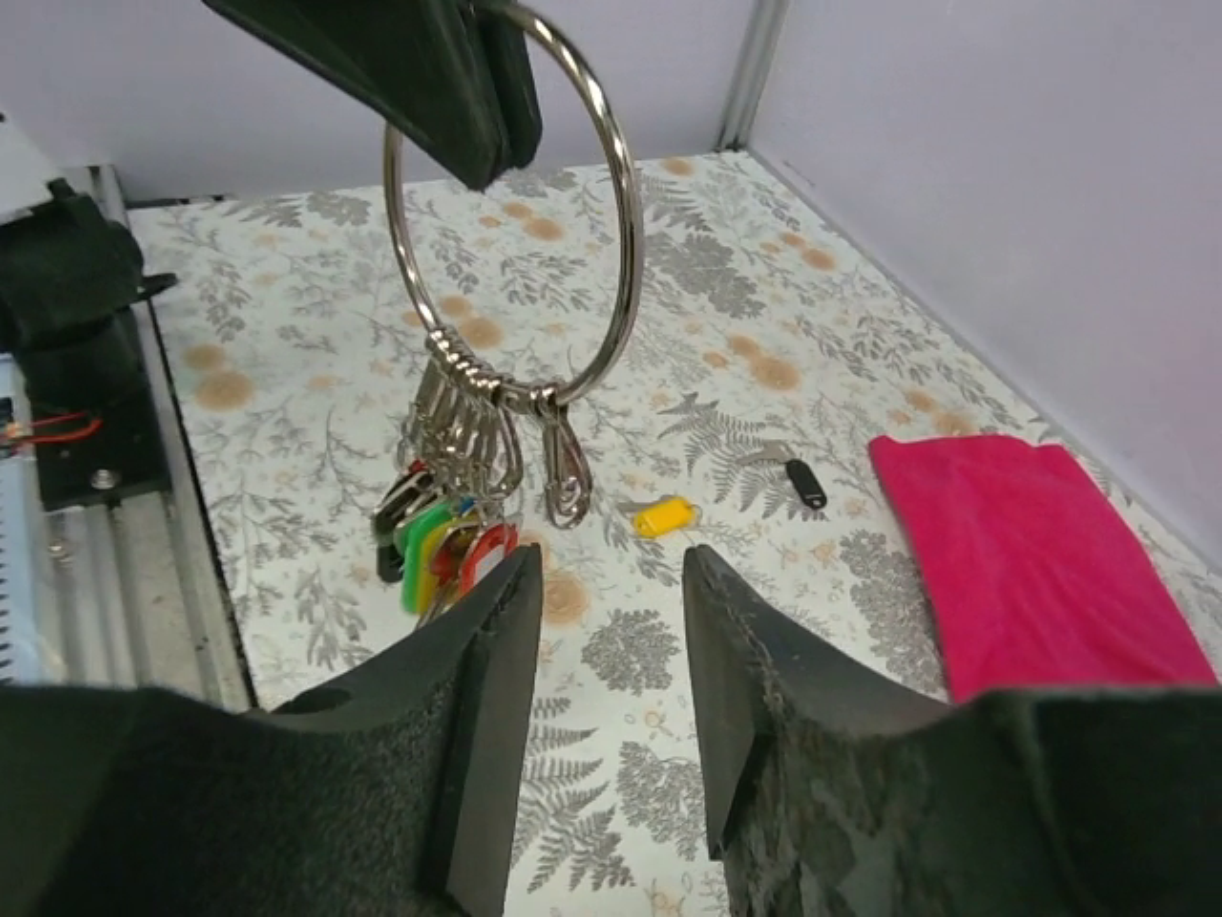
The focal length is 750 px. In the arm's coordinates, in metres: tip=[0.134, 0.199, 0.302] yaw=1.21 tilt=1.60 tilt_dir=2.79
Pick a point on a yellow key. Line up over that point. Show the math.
Yellow key: pixel (673, 514)
Where the gripper would land: (517, 899)
Gap right in the image ~ 0.089 m
Gap up in the image ~ 0.249 m
Image right, in the arm's axes = (cos(yaw), sin(yaw)) = (cos(1.21), sin(1.21)) = (0.353, 0.936)
Image up, in the arm's axes = (-sin(yaw), cos(yaw)) = (-0.936, 0.353)
Move = gap right * image right + gap up * image up = 0.089 * (0.353, 0.936) + 0.249 * (-0.936, 0.353) = (-0.202, 0.171) m
New position = tip + move = (0.134, 0.199) + (-0.202, 0.171) = (-0.068, 0.370) m
Length of the move = sqrt((-0.202)**2 + 0.171**2) = 0.265 m
Lined up to begin with (within 0.02 m)? 0.265 >= 0.02, so no
